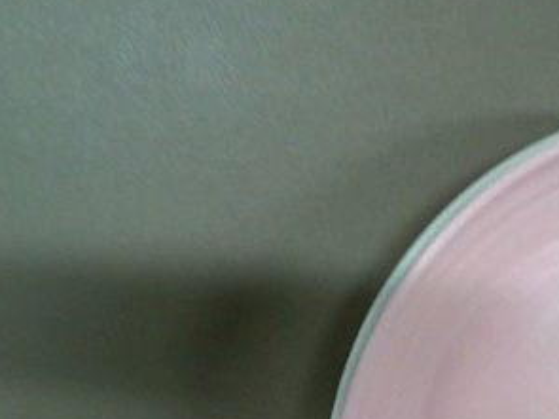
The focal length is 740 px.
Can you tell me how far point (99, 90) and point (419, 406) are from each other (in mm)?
119

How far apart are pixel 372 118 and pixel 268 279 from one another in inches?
2.08

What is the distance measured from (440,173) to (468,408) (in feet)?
0.222

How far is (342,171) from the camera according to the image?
0.204 m

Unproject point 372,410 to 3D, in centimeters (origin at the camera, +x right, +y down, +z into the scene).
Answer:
(2.5, 5.3, 19.0)

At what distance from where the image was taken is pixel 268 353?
0.204 metres

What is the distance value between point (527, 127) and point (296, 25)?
7.3 cm

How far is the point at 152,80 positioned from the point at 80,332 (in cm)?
6.8

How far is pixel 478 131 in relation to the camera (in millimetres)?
208

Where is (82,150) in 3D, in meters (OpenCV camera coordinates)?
(-0.050, -0.015, 0.195)

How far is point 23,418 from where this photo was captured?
19.7 centimetres

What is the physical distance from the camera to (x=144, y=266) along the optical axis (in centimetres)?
19.9

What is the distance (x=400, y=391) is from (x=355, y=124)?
0.074 metres

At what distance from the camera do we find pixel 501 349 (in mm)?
202

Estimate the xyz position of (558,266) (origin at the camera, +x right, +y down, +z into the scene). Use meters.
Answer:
(0.080, 0.016, 0.202)

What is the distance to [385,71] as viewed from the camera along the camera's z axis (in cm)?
20.4

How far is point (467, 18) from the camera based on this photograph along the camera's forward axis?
0.675 feet

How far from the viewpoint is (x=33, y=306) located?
7.70 inches
